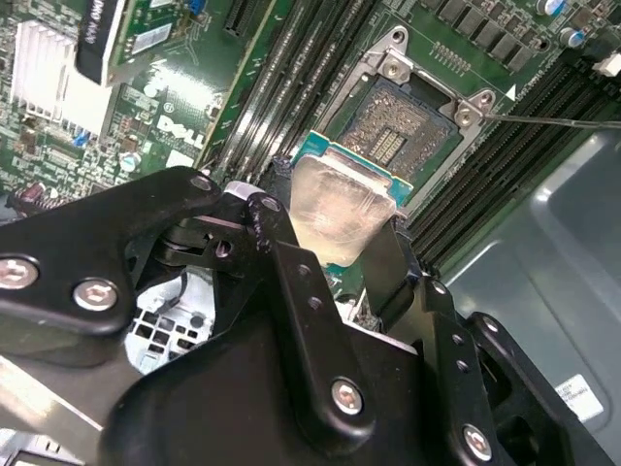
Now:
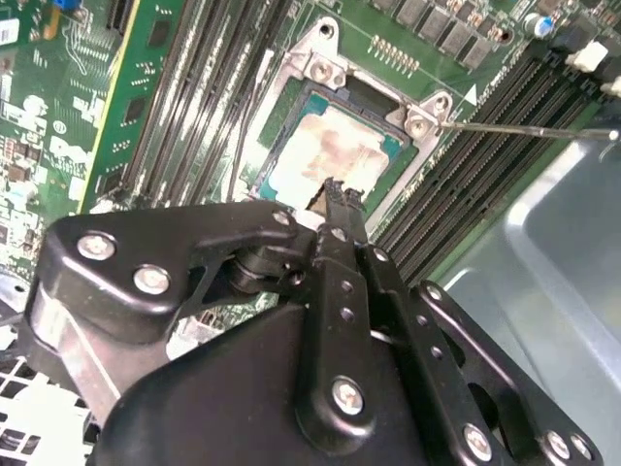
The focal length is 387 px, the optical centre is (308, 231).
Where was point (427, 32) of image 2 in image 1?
[480, 40]
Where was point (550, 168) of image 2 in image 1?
[572, 156]
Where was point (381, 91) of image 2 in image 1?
[438, 87]
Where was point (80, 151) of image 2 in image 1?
[181, 128]
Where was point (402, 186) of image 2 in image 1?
[446, 168]
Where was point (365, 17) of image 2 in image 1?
[430, 27]
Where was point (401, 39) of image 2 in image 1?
[457, 45]
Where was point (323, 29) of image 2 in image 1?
[395, 35]
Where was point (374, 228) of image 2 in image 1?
[419, 203]
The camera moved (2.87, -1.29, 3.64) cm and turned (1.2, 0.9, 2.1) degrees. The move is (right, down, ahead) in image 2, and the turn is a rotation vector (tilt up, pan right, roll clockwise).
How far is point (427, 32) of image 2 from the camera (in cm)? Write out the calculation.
Same point in image 1: (480, 40)
Lens distortion: small
Without the rotation = (480, 40) rotated by (-1.2, -0.9, -2.1) degrees = (464, 45)
Shift in x = 464 - 427 = 37 px
Pixels from centre = 464 - 308 = 156 px
Depth = (focal length × move right - pixels from centre × move ahead) / shift = (387 × 2.87 - 156 × 3.64) / 37 = (1110.69 - 567.84) / 37 = 542.85 / 37 = 14.7 cm
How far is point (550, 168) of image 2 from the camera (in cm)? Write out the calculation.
Same point in image 1: (572, 156)
Lens distortion: small
Without the rotation = (572, 156) rotated by (-1.2, -0.9, -2.1) degrees = (559, 156)
Shift in y = 156 - 168 = -12 px
Pixels from centre = 156 - 231 = -75 px
Depth = (focal length × move down - pixels from centre × move ahead) / shift = (387 × (-1.29) - (-75) × 3.64) / (-12) = (-499.23 - (-273)) / (-12) = -226.23 / (-12) = 18.9 cm
